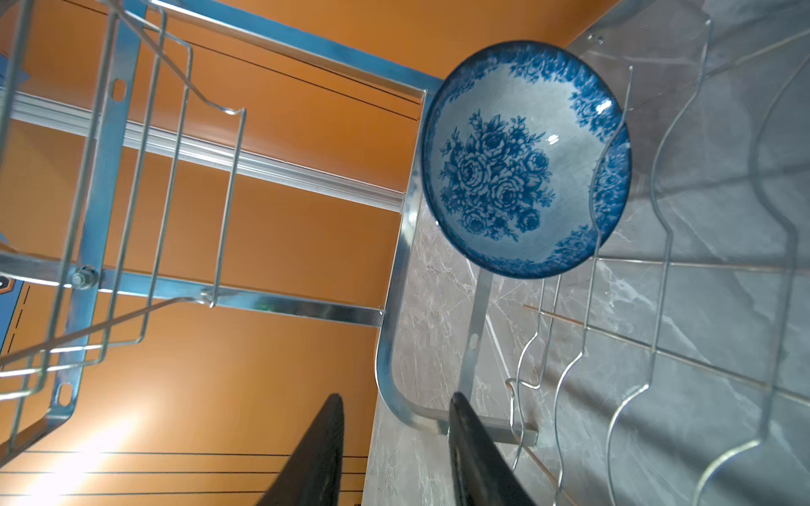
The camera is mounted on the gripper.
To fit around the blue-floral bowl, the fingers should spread five inches.
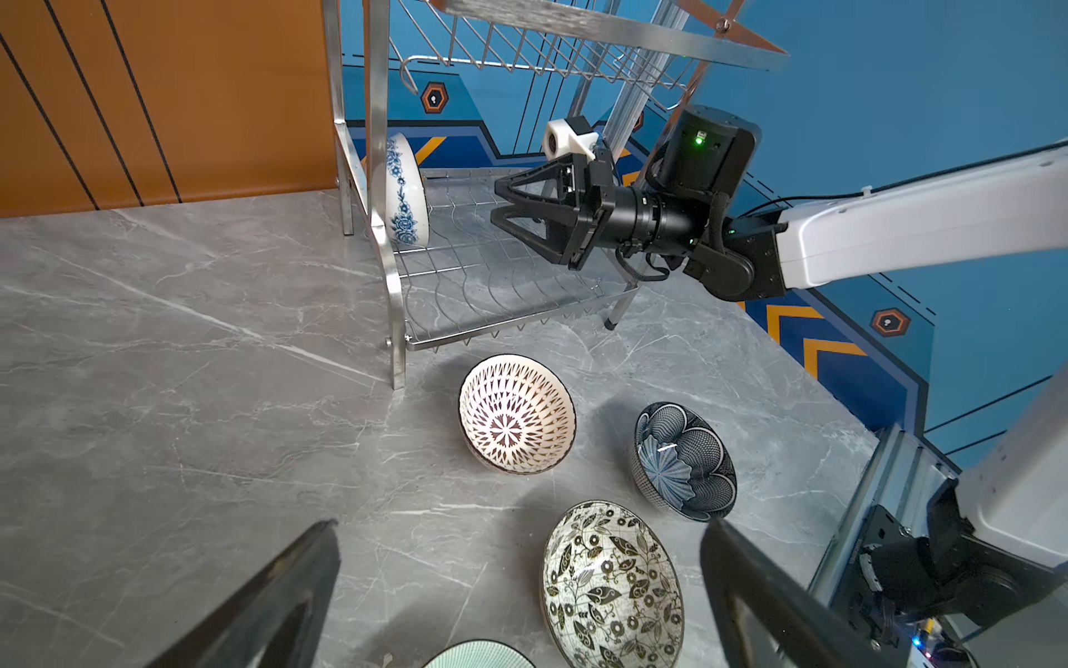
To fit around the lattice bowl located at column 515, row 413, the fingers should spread four inches.
